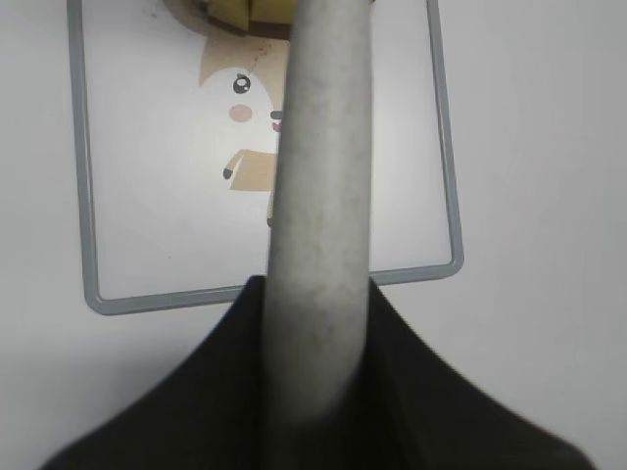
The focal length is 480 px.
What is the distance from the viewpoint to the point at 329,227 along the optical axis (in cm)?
8.1

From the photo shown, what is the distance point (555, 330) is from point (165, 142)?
270 mm

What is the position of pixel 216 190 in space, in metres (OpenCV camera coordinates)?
(-0.058, -0.015, 0.280)

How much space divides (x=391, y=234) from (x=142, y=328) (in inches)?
6.14

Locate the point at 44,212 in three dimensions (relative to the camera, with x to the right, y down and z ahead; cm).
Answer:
(-15.1, -0.2, 27.1)

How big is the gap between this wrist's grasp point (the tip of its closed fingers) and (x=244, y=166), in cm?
17.6

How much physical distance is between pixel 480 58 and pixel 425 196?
0.097 meters

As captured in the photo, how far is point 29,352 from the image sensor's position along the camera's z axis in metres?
0.268

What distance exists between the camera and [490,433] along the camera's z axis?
0.061 metres

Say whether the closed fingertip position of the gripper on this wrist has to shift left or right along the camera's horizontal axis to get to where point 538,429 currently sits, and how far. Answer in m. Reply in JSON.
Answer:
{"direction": "right", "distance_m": 0.030}

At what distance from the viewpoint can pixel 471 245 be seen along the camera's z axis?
0.305 m

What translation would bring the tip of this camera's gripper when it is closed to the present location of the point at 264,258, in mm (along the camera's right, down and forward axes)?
(-29, 0, 162)

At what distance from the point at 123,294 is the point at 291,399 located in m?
0.218

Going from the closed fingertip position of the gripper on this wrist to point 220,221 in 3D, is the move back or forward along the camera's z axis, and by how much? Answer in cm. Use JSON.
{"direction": "forward", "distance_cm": 15.9}

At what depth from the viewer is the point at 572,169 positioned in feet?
1.038

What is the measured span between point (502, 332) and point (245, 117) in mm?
209

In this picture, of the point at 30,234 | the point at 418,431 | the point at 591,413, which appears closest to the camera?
the point at 418,431

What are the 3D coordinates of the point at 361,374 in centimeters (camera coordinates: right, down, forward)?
(0.8, 2.8, 8.7)

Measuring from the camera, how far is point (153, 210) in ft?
0.904

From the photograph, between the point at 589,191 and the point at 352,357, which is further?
the point at 589,191

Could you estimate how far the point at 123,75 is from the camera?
0.277 meters

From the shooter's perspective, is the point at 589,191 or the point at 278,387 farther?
the point at 589,191

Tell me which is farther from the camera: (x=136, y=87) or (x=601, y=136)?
(x=601, y=136)

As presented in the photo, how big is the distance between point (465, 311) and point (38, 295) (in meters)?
0.251

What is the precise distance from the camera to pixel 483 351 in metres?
0.304

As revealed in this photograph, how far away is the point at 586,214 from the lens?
317mm

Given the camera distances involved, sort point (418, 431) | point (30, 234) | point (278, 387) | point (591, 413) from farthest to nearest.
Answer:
point (591, 413), point (30, 234), point (278, 387), point (418, 431)
